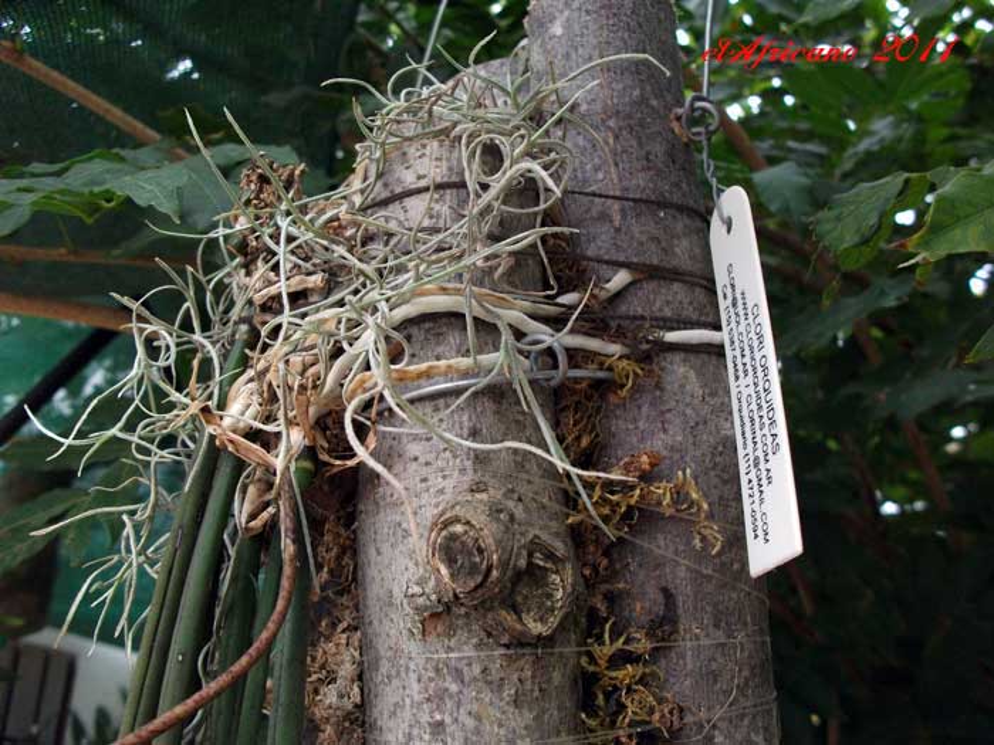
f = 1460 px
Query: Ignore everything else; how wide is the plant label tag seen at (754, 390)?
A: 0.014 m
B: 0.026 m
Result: A
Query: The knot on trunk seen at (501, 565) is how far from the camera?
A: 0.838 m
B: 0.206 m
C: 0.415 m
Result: C
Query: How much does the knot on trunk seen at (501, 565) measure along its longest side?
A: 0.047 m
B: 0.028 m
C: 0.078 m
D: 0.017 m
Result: A
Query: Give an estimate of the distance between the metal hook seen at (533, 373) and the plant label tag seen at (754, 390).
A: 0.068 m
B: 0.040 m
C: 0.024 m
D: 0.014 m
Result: A
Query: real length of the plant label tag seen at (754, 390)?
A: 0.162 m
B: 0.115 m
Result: B
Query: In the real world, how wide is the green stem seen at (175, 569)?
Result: 0.008 m
